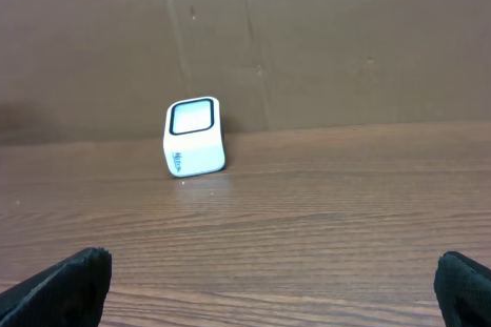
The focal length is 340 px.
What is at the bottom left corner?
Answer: a black gripper finger
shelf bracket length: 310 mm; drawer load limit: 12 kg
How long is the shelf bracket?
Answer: 310 mm
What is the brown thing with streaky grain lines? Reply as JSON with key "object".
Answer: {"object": "wood-grain tabletop"}
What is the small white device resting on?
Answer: The white device is on a brown wood-grain surface.
Along the gripper's pointing direction, how far is the fingertip plane from the white scanner located at (x=195, y=136)? Tell me briefly.
Answer: About 15.4 inches.
